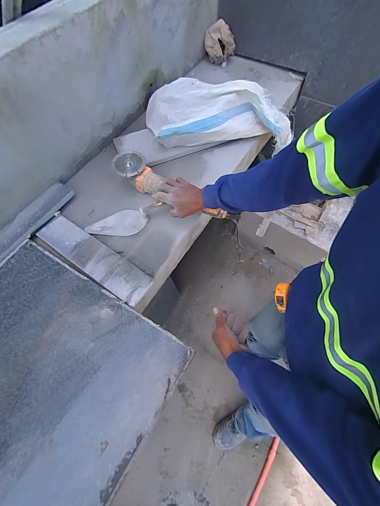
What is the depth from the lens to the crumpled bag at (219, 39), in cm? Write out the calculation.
Edges: (210, 26), (226, 60)
True span across the view ≈ 17.3 cm
Apparent span = sqrt((226 - 210)^2 + (60 - 26)^2) = 38 px
Focal length ≈ 230 px
Distance from the camera = focal length * true span / apparent span = 230 * 17.3 / 38 = 104.7 cm
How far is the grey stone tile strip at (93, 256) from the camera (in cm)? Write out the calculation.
Edges: (45, 225), (144, 294)
True span across the view ≈ 35.1 cm
Apparent span = sqrt((144 - 45)^2 + (294 - 225)^2) = 121 px
Distance from the camera = focal length * true span / apparent span = 230 * 35.1 / 121 = 66.7 cm
